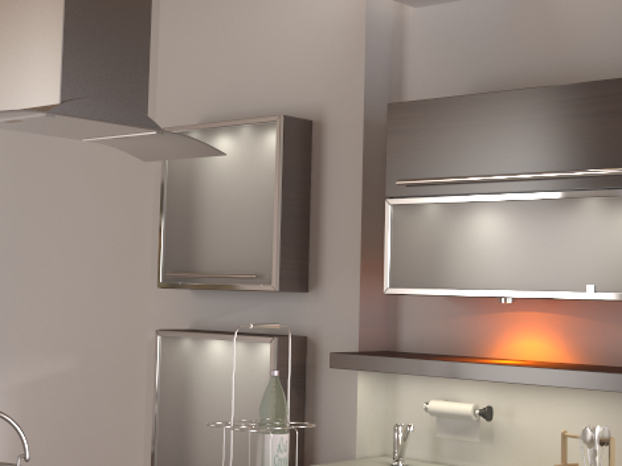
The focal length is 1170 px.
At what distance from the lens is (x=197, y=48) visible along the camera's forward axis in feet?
14.8

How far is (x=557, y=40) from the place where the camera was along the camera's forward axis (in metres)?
3.65

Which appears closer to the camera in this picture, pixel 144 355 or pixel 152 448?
pixel 152 448

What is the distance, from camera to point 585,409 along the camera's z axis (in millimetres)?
3530

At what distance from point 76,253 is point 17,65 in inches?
104

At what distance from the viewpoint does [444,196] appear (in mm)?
3523

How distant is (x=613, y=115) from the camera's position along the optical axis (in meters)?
3.18

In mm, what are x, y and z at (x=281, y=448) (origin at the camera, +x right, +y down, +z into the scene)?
(-83, 595, 3269)

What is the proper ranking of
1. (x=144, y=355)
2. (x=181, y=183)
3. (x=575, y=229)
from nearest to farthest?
(x=575, y=229) → (x=181, y=183) → (x=144, y=355)

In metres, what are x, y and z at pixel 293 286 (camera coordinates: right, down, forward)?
(-0.06, 0.18, 4.00)

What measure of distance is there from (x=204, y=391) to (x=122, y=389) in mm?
868

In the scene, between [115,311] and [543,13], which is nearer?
[543,13]

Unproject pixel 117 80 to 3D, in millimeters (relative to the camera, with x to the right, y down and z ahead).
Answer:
(-432, -340, 2590)

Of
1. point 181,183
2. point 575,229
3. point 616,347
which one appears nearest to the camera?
point 575,229

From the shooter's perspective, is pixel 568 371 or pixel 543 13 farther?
pixel 543 13

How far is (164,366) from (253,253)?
595 millimetres

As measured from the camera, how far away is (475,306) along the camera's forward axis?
3.80 m

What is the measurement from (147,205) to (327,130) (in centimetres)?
113

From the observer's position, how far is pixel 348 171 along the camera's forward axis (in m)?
3.98

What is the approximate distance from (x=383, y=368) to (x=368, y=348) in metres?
0.30

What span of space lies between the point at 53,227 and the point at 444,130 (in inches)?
92.8

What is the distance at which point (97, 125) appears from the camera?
8.45 ft

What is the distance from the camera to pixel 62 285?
5.21 meters
